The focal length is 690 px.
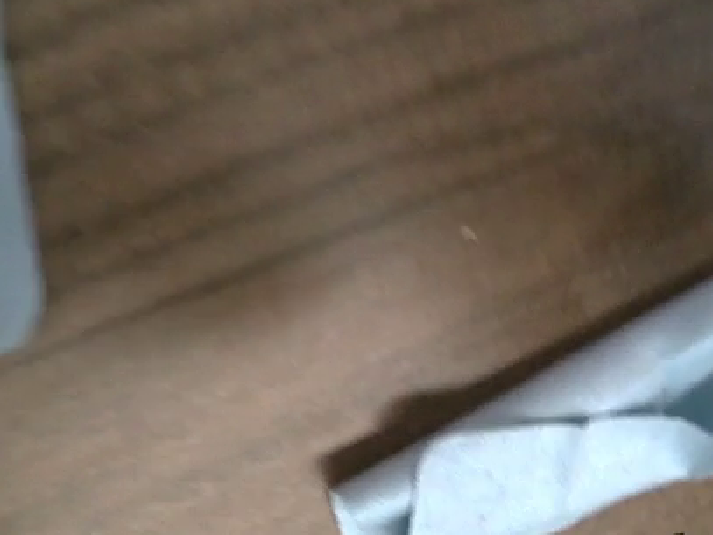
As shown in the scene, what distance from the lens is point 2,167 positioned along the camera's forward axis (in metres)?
0.134

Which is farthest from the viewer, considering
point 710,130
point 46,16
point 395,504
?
point 710,130

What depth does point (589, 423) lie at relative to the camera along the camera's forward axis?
0.166 metres

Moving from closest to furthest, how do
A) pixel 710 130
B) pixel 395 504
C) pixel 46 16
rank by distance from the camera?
pixel 46 16 → pixel 395 504 → pixel 710 130

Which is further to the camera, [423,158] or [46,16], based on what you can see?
[423,158]

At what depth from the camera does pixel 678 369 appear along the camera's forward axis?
181 mm

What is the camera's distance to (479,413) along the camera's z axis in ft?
0.546

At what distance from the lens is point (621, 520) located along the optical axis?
19.5 cm

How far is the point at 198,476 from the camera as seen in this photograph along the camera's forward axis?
0.155 metres

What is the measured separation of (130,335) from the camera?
0.146 metres

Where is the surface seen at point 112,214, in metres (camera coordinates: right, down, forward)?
(-0.050, -0.011, 0.142)

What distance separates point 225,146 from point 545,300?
0.290ft

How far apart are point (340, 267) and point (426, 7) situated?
6.0cm

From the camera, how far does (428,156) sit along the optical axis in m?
0.161

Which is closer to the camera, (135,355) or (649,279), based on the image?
(135,355)

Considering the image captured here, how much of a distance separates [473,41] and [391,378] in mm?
80

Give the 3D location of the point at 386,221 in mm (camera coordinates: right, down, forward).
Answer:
(7, -10, 161)

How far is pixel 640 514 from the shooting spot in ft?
0.646

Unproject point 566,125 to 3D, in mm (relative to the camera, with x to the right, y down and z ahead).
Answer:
(51, -34, 171)

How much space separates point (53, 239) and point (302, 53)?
2.55 inches

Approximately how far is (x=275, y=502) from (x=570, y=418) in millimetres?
74

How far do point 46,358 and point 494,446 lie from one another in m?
0.102

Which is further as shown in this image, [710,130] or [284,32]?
[710,130]
